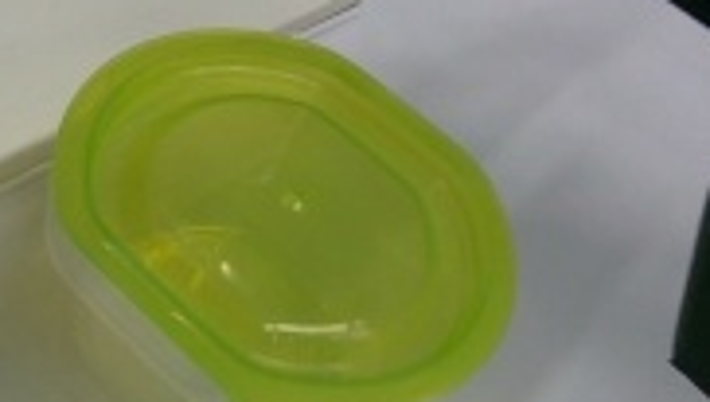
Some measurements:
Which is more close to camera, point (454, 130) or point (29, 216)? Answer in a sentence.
The nearer one is point (29, 216).
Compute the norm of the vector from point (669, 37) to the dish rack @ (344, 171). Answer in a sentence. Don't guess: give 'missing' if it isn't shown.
missing
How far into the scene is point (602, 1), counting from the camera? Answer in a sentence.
It's 46.8 centimeters away.
